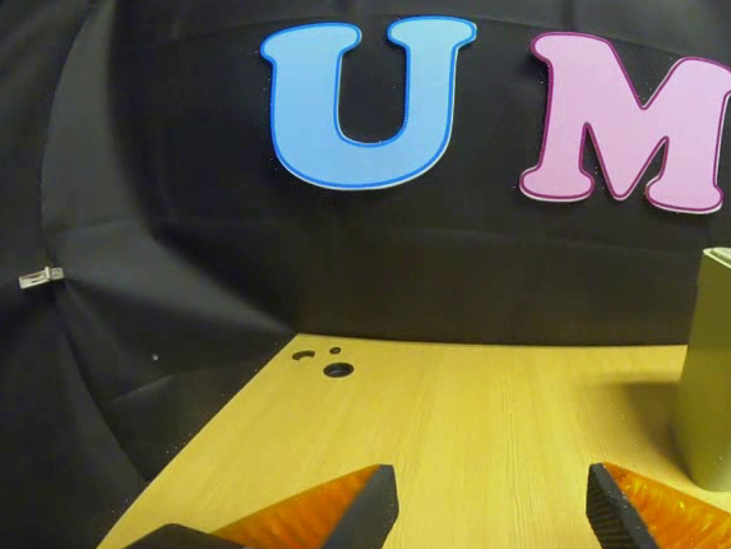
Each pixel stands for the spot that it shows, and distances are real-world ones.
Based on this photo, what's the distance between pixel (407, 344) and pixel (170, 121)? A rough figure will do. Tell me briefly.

About 70 cm.

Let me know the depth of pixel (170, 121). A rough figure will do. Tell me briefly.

69 cm from the camera.

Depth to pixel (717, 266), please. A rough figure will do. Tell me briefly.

It's 32 cm away.

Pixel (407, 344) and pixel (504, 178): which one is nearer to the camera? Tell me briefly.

That would be pixel (504, 178).

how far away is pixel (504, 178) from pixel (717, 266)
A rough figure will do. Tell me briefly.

roughly 35 cm

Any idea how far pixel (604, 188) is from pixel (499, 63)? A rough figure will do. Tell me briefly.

About 28 cm, straight-line.

